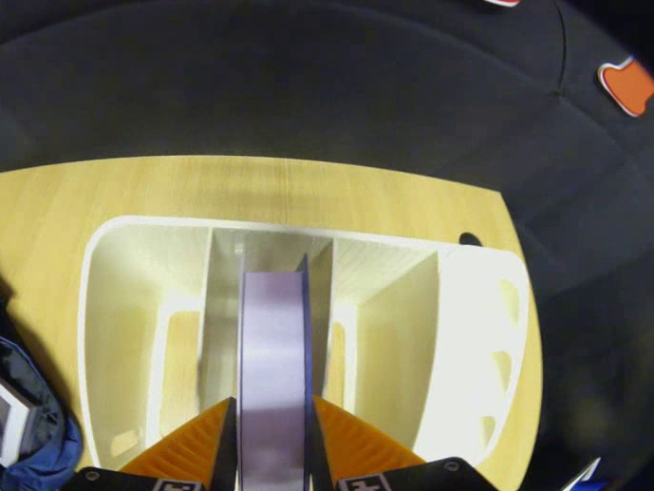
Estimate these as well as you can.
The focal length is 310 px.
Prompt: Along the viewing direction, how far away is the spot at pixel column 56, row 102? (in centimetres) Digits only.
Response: 20.8

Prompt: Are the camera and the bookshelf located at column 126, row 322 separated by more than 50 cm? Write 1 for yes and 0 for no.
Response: 0

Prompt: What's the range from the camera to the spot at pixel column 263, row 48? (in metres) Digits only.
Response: 0.215

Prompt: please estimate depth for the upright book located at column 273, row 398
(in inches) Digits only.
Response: 5.1

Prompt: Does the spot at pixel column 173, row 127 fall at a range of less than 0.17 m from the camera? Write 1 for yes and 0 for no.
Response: 0

